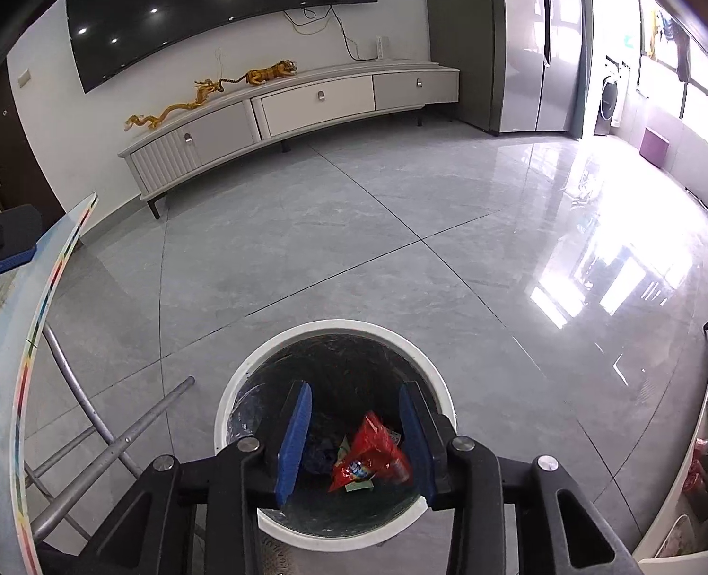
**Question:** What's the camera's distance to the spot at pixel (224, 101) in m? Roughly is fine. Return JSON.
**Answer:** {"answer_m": 0.99}

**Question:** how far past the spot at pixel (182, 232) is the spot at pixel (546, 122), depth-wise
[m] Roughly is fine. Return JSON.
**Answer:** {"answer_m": 0.38}

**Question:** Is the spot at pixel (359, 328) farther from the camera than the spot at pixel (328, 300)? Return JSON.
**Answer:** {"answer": false}

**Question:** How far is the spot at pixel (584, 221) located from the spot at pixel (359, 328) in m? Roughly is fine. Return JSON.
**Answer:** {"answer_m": 1.11}

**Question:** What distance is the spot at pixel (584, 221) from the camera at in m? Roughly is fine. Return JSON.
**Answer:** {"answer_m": 0.87}

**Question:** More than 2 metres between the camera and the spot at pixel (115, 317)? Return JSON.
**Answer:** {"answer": false}

